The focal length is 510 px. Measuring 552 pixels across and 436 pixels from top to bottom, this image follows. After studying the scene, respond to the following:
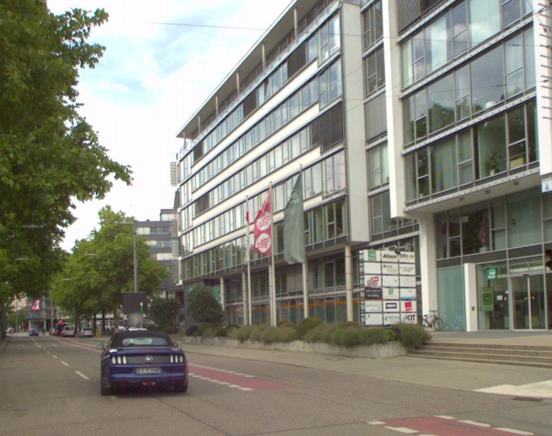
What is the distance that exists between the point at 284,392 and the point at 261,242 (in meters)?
19.3

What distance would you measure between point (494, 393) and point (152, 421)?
7546 mm

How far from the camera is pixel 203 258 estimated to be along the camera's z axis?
58642 millimetres

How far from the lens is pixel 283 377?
47.4 feet

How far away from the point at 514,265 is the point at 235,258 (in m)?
30.9

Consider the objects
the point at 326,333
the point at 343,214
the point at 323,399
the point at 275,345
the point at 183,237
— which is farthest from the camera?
the point at 183,237

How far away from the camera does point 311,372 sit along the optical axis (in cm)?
1577

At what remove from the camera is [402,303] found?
21154 mm

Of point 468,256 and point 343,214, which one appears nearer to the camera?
point 468,256

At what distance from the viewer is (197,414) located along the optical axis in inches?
315

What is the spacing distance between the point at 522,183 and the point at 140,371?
21.5 m

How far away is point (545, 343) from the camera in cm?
1717

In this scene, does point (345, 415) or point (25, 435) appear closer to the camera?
point (25, 435)

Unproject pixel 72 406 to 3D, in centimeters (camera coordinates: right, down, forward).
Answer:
(-391, 352, 907)

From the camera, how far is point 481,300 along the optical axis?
28.0 m

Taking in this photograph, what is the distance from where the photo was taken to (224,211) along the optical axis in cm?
5369

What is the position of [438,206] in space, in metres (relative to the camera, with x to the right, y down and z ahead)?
(8.62, -0.45, 29.46)

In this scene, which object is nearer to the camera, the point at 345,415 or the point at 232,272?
the point at 345,415

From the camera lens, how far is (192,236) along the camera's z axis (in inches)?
2435

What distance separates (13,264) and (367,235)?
37939 millimetres

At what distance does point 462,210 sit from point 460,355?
43.7ft

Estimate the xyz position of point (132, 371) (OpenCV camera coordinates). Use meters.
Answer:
(-2.82, 2.94, 9.49)

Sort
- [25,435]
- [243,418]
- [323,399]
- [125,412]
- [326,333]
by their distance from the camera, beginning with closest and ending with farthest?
[25,435]
[243,418]
[125,412]
[323,399]
[326,333]
